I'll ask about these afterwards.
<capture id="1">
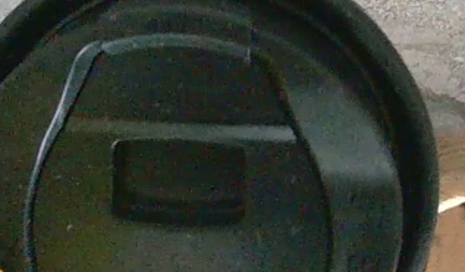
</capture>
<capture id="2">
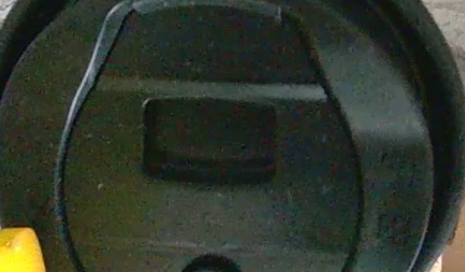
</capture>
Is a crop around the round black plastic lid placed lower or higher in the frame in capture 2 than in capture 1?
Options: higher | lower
higher
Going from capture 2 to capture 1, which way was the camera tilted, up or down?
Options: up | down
up
